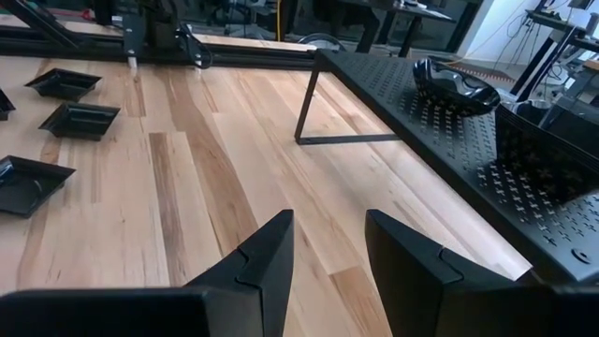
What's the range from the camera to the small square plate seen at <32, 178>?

About 27.8 centimeters

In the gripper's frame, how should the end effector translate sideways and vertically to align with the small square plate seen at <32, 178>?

Left 26.6 centimeters, down 4.8 centimeters

